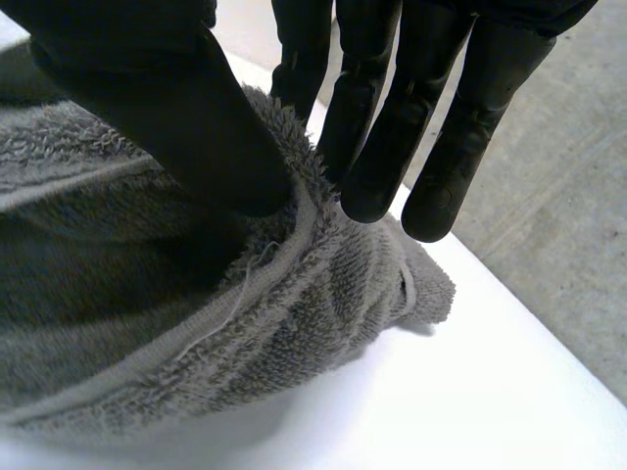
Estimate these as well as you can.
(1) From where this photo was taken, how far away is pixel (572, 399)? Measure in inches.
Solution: Roughly 16.5 in.
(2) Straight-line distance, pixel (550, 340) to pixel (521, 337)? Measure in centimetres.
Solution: They're about 8.3 cm apart.
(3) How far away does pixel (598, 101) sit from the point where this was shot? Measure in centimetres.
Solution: Its depth is about 51.8 cm.
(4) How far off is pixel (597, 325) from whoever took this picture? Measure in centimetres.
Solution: The camera is 51.0 cm from pixel (597, 325).
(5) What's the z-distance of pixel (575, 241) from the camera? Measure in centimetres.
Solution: Around 53.0 cm.
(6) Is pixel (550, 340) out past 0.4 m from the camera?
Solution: Yes.
